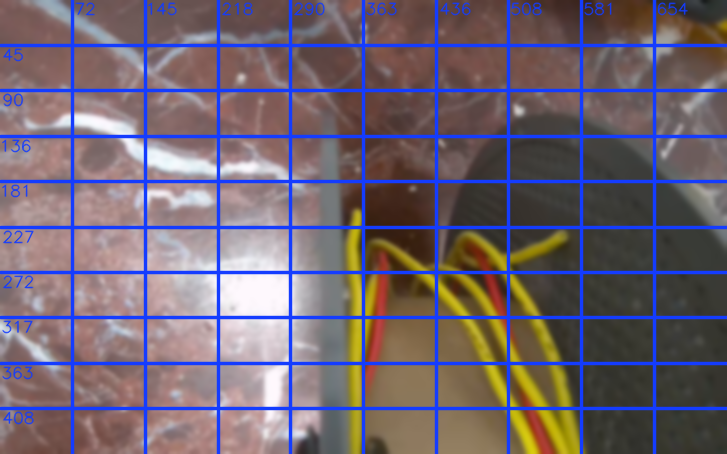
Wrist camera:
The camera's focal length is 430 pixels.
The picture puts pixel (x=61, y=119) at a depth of 18.5 centimetres.
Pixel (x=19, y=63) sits 17.6 centimetres from the camera.
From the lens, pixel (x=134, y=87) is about 18.7 centimetres away.
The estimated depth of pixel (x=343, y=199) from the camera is 21.9 centimetres.
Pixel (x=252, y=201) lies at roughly 21.1 centimetres from the camera.
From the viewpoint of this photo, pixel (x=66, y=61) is 17.9 centimetres away.
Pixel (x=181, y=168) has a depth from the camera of 20.1 centimetres.
